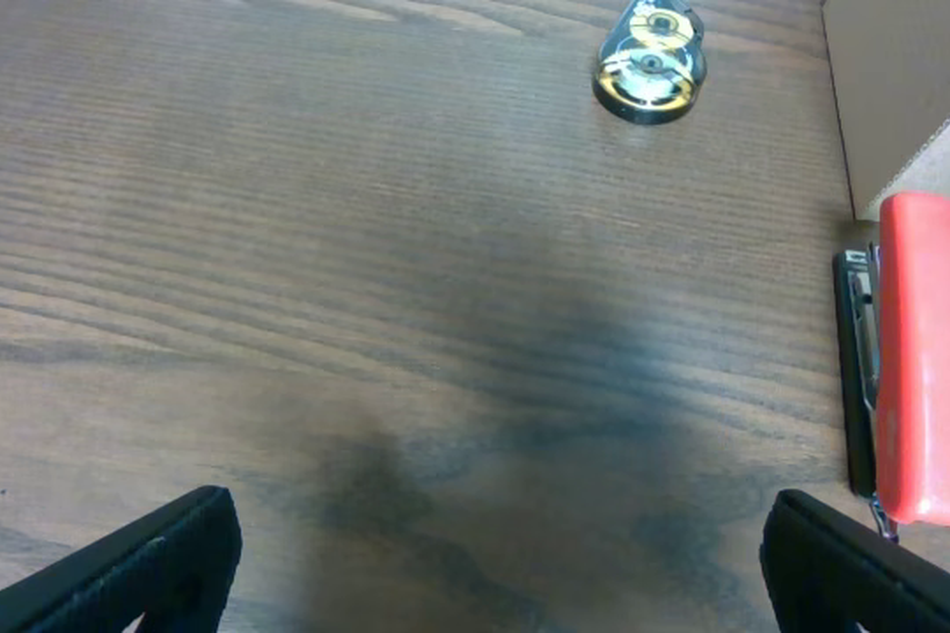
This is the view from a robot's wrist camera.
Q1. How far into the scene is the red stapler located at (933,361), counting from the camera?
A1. ~15.6 cm

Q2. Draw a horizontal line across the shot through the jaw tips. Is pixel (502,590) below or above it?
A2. below

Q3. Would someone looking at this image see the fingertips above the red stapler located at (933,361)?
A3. no

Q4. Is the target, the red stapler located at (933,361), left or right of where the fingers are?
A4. right

